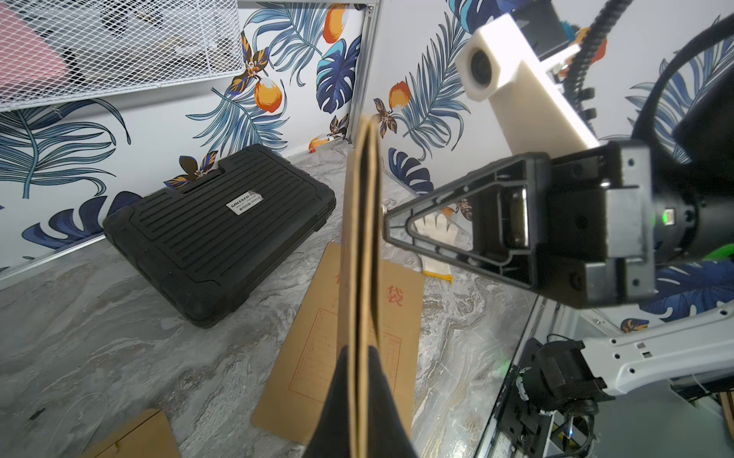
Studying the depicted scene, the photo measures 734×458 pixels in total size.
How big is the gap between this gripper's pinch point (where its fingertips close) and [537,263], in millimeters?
106

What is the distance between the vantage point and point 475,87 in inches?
6.08

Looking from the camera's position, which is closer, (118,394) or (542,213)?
(542,213)

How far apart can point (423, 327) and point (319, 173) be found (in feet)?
1.60

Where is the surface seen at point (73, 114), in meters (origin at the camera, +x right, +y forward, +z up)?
(-0.444, 0.395, 0.148)

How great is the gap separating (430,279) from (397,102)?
503 millimetres

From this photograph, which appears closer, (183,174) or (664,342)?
(664,342)

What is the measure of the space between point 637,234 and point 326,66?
75.5 centimetres

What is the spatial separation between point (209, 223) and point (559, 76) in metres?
0.54

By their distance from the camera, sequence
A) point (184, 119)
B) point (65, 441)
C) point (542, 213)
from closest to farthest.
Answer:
point (542, 213) → point (65, 441) → point (184, 119)

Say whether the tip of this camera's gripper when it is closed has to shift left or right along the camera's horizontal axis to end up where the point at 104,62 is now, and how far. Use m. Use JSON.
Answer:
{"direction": "left", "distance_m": 0.289}

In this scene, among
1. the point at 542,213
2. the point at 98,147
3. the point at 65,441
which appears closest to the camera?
the point at 542,213

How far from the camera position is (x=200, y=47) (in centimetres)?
35.6

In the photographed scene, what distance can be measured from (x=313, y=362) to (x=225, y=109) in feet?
1.73

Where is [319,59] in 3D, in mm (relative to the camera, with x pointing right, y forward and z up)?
(-111, 687, 393)

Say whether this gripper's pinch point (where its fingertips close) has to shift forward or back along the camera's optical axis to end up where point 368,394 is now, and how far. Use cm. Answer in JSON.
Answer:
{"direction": "back", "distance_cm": 2.4}

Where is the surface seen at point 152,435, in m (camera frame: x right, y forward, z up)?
(-0.278, 0.341, -0.273)

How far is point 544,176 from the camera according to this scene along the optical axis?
0.14 m

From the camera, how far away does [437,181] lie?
795 mm

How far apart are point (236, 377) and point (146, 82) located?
0.41 metres

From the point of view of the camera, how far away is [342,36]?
697 millimetres

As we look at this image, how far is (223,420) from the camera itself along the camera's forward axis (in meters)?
0.37

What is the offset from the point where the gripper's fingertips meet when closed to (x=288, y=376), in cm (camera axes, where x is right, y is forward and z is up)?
(-11.8, 32.2, -19.4)

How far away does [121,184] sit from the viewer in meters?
0.50

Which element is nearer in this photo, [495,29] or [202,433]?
[495,29]

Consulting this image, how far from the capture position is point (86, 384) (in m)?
0.36

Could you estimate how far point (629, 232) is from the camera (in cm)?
11.6
